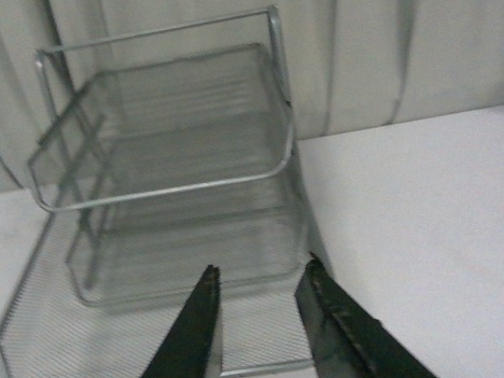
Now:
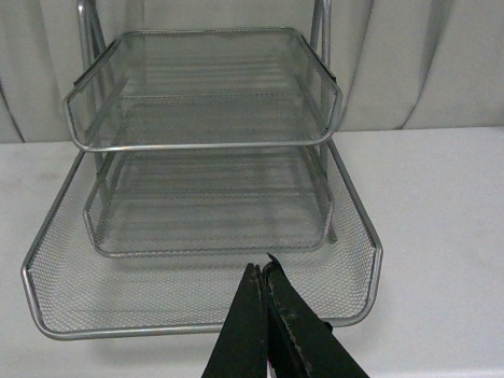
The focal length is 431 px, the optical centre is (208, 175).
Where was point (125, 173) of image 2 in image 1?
[115, 210]
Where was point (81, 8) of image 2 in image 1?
[40, 64]
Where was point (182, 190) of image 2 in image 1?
[170, 221]
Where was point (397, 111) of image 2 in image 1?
[382, 107]
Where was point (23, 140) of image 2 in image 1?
[19, 186]
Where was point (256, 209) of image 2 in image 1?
[242, 233]
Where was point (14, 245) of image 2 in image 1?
hidden
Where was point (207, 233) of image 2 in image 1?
[193, 265]
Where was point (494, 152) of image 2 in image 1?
[487, 137]
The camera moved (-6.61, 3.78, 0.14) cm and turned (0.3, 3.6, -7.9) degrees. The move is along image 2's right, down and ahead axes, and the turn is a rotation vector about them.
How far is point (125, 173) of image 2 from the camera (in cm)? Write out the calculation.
Match in image 1: (115, 210)
Lens distortion: small
Without the rotation = (115, 210) rotated by (-0.3, -3.6, 7.9) degrees = (82, 198)
Shift in x = 82 - 125 = -43 px
Pixels from centre = 82 - 208 = -126 px
Depth = (focal length × move right - pixels from centre × move ahead) / shift = (431 × (-6.61) - (-126) × 0.14) / (-43) = (-2848.91 - (-17.64)) / (-43) = -2831.27 / (-43) = 65.8 cm
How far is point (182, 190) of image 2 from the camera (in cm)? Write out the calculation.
Match in image 1: (170, 221)
Lens distortion: small
Without the rotation = (170, 221) rotated by (-0.3, -3.6, 7.9) degrees = (136, 216)
Shift in x = 136 - 182 = -46 px
Pixels from centre = 136 - 208 = -72 px
Depth = (focal length × move right - pixels from centre × move ahead) / shift = (431 × (-6.61) - (-72) × 0.14) / (-46) = (-2848.91 - (-10.08)) / (-46) = -2838.83 / (-46) = 61.7 cm
